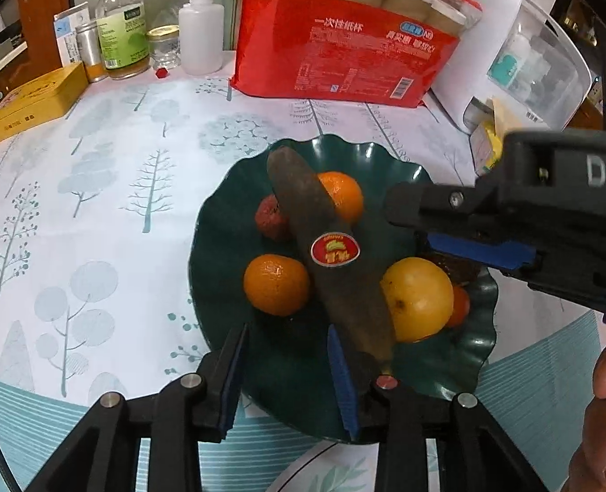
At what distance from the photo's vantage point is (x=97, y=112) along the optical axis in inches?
9.75

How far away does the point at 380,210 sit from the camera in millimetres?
230

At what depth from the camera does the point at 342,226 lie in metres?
0.152

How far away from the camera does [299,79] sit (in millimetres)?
278

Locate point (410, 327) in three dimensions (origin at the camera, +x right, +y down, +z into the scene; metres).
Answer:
(0.063, 0.047, 0.147)

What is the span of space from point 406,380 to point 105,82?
0.532 meters

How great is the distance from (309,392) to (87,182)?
25.9cm

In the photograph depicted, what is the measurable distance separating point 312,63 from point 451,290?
0.267 meters

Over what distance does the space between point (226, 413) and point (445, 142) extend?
406 mm

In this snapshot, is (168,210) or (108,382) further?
(168,210)

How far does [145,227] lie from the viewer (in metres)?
0.186

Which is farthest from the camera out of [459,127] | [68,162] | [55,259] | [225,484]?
[459,127]

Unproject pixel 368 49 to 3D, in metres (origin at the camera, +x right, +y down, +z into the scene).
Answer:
(0.078, -0.226, 0.249)

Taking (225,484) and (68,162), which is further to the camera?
(68,162)

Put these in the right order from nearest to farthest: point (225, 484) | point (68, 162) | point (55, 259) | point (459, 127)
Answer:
point (225, 484), point (55, 259), point (68, 162), point (459, 127)

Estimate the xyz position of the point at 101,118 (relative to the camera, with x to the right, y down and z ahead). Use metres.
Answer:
(-0.242, -0.163, 0.242)

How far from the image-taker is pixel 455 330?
7.31 inches

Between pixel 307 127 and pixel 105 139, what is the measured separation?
22.6cm

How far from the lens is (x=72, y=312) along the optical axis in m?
0.141

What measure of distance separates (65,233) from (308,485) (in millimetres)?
266

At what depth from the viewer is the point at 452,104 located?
35.8 centimetres

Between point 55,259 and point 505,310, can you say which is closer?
point 55,259

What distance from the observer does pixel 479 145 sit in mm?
327
